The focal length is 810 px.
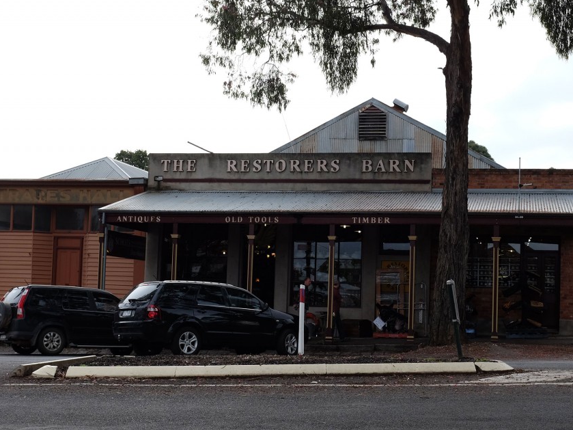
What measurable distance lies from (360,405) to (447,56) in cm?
1072

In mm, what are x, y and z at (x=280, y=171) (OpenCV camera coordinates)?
(-188, -1347, 25000)

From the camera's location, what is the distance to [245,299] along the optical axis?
57.0 ft

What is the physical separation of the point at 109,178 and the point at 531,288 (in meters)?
16.8

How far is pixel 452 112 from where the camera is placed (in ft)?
57.0

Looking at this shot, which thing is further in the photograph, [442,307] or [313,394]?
[442,307]

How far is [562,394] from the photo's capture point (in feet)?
30.2

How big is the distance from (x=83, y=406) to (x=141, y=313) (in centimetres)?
703

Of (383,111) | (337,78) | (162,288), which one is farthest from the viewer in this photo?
(383,111)

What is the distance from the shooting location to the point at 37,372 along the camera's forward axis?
11.5 m

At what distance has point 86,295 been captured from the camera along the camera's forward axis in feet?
63.4

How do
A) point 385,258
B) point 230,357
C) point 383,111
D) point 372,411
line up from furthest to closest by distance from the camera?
point 383,111
point 385,258
point 230,357
point 372,411

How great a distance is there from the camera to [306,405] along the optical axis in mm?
8942

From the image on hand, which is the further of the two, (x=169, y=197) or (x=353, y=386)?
(x=169, y=197)

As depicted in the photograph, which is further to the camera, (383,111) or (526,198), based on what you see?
(383,111)

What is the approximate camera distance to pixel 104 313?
19400mm

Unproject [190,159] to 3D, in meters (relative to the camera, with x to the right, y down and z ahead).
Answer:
(-3.04, -1.75, 25.69)

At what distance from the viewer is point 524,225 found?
2218 cm

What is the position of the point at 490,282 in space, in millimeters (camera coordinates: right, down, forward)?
(5845, 1935, 23075)

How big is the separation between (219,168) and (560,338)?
11.3m

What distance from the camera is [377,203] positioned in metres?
22.4

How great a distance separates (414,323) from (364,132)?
703 inches

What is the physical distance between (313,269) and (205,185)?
4.35 m
